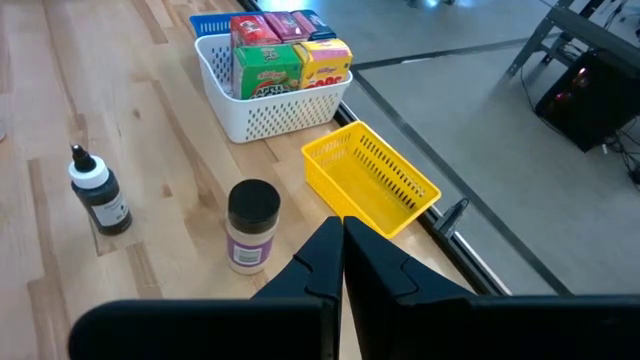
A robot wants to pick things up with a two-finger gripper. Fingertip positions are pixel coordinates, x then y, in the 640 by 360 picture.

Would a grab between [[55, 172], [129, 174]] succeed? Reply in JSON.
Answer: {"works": true}

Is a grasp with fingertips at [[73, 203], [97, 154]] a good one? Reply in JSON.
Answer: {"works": true}

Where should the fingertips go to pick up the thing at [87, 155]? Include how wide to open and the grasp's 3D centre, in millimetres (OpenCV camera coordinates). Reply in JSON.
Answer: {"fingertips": [[59, 191], [124, 167]], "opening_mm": 52, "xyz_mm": [-199, 0, 288]}

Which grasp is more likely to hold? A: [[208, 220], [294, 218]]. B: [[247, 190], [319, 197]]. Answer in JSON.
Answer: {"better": "A", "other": "slips"}

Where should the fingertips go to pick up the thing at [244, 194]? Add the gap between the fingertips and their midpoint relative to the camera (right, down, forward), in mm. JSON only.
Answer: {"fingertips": [[216, 215], [287, 221]], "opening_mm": 65, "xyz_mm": [-60, 36, 302]}

